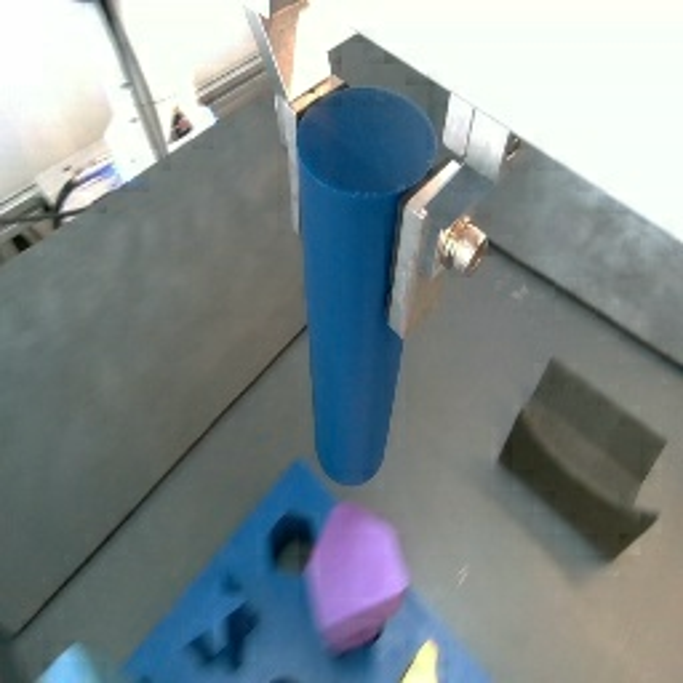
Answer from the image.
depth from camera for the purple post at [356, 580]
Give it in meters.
Approximately 0.242 m
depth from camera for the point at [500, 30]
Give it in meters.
Approximately 0.071 m
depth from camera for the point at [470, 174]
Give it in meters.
Approximately 0.103 m
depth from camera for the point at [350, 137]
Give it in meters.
Approximately 0.122 m
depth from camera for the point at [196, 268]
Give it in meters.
Approximately 0.458 m
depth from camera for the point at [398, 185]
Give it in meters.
Approximately 0.111 m
